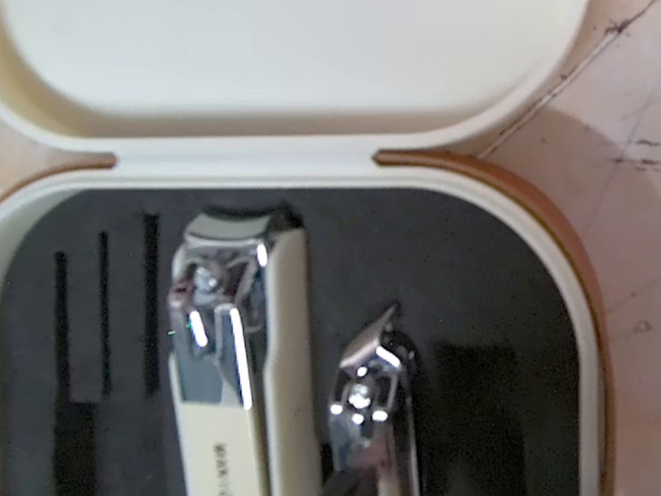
Estimate depth: the large clipper at pixel (228, 434).
A: 11.3 cm
B: 5.2 cm
A
How far is the spot at (241, 162) from me, looking through this camera?
A: 22.1 cm
B: 11.4 cm
C: 5.8 cm
B
what depth is the spot at (325, 155) at
A: 10.8 cm
B: 5.1 cm
A
What distance separates the spot at (434, 190) from the camera?
A: 10.3 cm
B: 5.1 cm
A
Can you tell how far the spot at (342, 56) is from the camera?
A: 2.6 cm
B: 11.7 cm
C: 5.6 cm
B
Could you check if the spot at (559, 64) is closer to the camera than 4 cm?
A: No
B: Yes
A
What is the depth value of the spot at (388, 72)?
A: 11.5 cm
B: 22.3 cm
A
